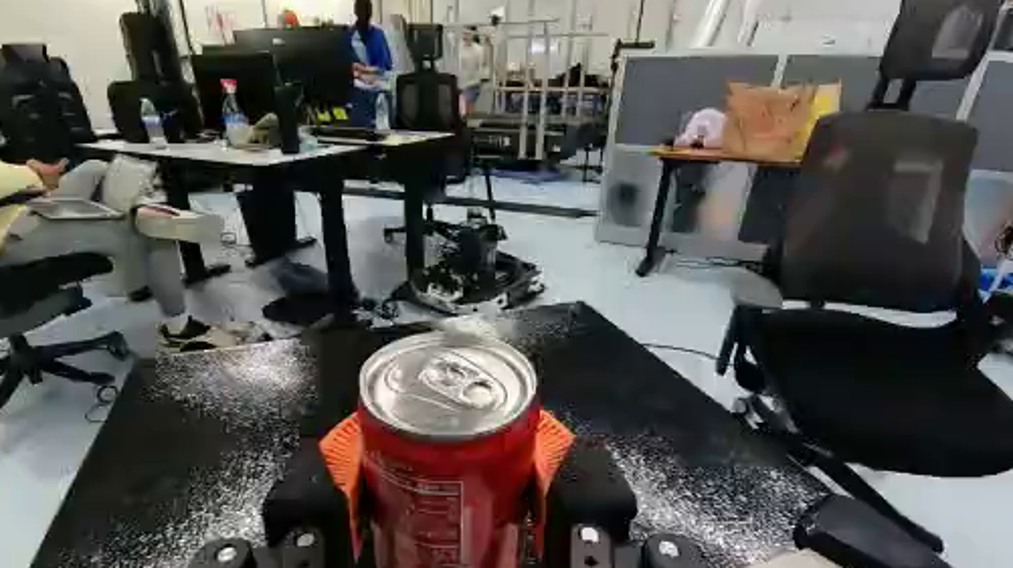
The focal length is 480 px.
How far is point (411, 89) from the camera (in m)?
2.57
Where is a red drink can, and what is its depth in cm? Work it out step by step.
Position in the image: (445, 397)
Opposite edges: (369, 489), (524, 489)
Size in pixels = 524 - 369 = 155 px
Real size ~ 4.7 cm
Distance from the camera = focal length * real size / size in pixels = 480 * 4.7 / 155 = 14.6 cm
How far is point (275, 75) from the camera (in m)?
1.88
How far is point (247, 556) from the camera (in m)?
0.12
